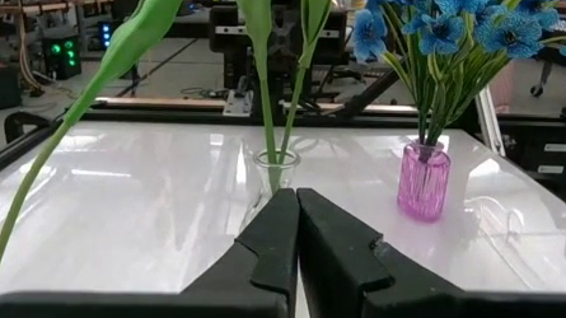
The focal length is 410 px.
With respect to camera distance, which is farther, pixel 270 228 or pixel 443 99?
pixel 443 99

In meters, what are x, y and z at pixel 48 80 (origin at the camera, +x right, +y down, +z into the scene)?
(-2.648, -0.884, 4.454)

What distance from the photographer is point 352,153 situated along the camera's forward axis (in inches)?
25.61

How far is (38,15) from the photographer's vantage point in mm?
4441

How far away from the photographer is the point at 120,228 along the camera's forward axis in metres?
0.430

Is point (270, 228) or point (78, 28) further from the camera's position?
point (78, 28)

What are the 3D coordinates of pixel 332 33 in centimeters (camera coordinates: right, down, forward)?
(6.8, -17.4, 57.1)

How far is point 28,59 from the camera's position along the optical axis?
4.390 meters

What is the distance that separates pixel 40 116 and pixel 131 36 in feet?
1.876

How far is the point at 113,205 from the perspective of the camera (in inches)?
18.53

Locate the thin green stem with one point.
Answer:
(265, 101)

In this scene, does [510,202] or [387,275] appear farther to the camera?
[510,202]

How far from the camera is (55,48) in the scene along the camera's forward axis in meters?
4.634

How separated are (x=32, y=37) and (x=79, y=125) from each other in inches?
186.84

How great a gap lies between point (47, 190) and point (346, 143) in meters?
0.448

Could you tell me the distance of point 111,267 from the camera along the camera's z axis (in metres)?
0.370

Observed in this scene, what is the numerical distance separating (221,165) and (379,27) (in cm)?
33.2

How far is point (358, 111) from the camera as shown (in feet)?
2.557
